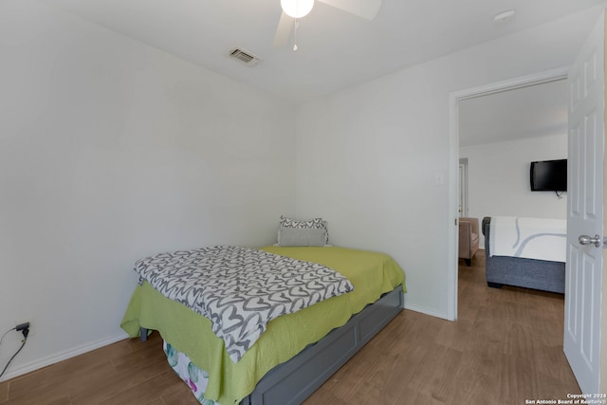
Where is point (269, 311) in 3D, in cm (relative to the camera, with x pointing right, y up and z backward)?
(-16, -53, -121)

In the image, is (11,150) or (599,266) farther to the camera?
(11,150)

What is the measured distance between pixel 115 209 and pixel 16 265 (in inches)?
24.7

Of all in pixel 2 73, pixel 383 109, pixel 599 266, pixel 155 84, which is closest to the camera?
pixel 599 266

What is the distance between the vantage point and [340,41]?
2.09m

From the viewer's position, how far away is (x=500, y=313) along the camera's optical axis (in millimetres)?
2402

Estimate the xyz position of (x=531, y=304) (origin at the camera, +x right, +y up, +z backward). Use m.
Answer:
(2.36, -1.06, -2.59)

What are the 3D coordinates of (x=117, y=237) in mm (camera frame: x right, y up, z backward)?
(-1493, -281, -2008)

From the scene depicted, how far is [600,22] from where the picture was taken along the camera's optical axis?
49.4 inches

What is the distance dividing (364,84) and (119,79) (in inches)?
91.9

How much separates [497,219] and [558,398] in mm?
2301

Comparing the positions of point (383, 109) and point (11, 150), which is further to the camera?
point (383, 109)

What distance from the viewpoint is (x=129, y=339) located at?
2051 millimetres

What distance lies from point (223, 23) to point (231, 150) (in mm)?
1212

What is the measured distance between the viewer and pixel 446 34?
6.59ft

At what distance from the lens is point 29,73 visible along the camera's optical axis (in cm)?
165

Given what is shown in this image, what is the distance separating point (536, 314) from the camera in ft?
7.78

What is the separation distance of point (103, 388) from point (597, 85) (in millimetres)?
3233

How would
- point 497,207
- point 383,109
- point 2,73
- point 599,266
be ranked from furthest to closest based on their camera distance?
point 497,207 → point 383,109 → point 2,73 → point 599,266

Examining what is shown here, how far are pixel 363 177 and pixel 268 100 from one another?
1557mm

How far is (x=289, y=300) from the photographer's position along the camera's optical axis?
1.33m

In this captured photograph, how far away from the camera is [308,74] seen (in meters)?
2.66
